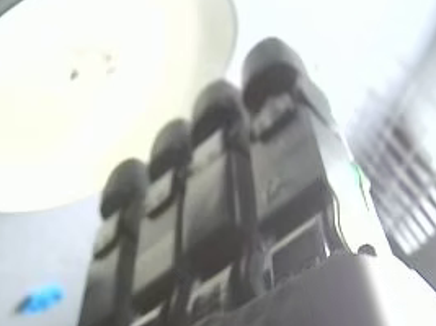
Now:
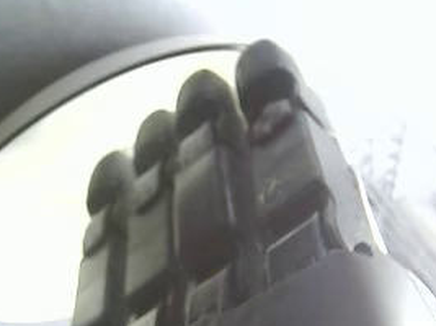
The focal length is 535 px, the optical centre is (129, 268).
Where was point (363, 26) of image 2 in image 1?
out of view
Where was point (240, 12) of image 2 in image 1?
out of view
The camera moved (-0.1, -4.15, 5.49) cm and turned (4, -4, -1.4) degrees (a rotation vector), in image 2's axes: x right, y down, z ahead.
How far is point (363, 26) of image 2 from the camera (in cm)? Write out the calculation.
In image 1: out of view, so can't triangulate
Depth ≈ 25.4 cm
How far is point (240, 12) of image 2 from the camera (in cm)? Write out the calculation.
In image 1: out of view, so can't triangulate
Depth ≈ 20.9 cm
